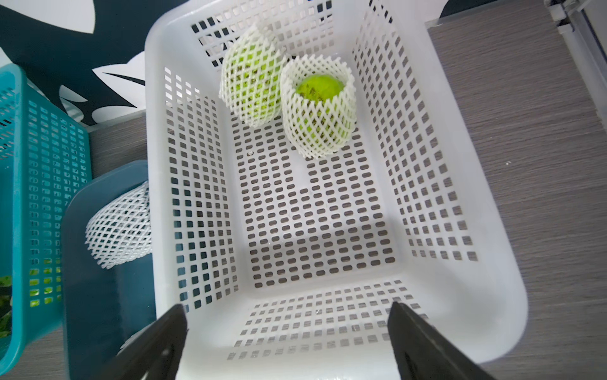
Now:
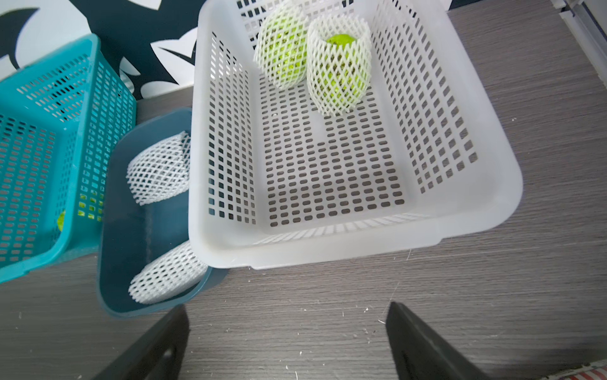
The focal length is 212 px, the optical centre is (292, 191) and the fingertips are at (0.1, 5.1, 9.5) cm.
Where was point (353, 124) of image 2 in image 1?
[338, 168]
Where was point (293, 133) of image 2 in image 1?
[272, 177]
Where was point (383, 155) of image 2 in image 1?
[371, 205]
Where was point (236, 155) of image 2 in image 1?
[209, 210]
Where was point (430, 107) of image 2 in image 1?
[420, 162]
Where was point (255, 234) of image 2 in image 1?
[239, 305]
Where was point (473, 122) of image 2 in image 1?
[474, 221]
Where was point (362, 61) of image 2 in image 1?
[345, 113]
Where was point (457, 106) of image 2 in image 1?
[451, 180]
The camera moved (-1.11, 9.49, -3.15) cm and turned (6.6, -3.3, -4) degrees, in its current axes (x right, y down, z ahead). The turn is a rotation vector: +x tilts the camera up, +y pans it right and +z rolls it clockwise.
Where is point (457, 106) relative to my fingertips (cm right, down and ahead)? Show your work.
Match in image 1: (451, 180)
Lens distortion: small
With the camera's turn undone = (451, 180) rotated by (-6.6, 3.3, 4) degrees = (471, 217)
Shift in y = 217 - 106 = 111 px
Pixels from centre = 217 - 191 = 26 px
Depth = (focal length × move down - pixels from centre × move ahead) / shift = (212 × 9.49 - 26 × (-3.15)) / 111 = (2011.88 - (-81.9)) / 111 = 2093.78 / 111 = 18.9 cm
Right of the camera ≈ 14.8 cm
Down from the camera ≈ -7.0 cm
Offset = (right, down, depth) - fingertips = (14.8, -7.0, 18.9) - (0.1, 5.1, 9.5) = (14.7, -12.1, 9.4) cm
Between the fingers? no
